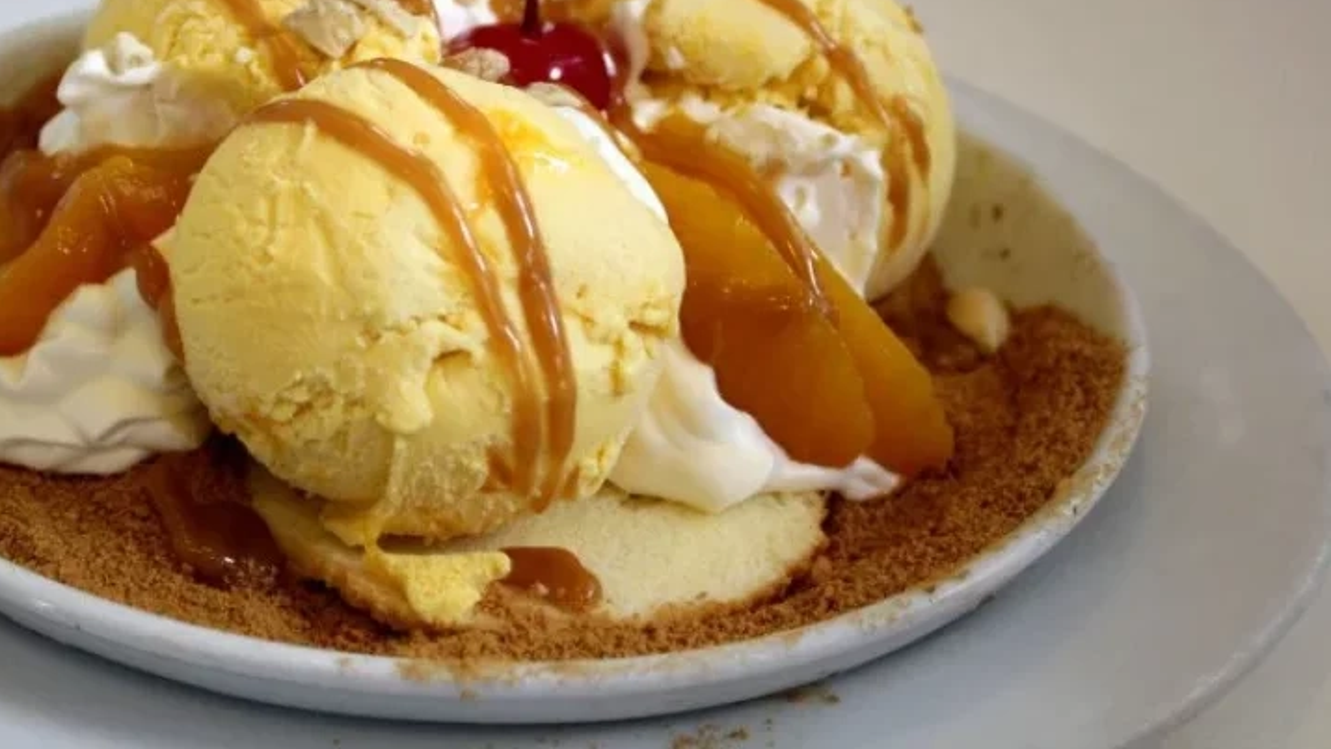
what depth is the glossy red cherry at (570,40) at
About 327 millimeters

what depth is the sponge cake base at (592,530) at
About 294 millimeters

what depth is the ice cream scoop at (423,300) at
About 275 millimeters

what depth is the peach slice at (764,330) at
About 301 millimeters

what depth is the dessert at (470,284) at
About 276 millimeters

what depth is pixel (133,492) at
About 290 millimeters

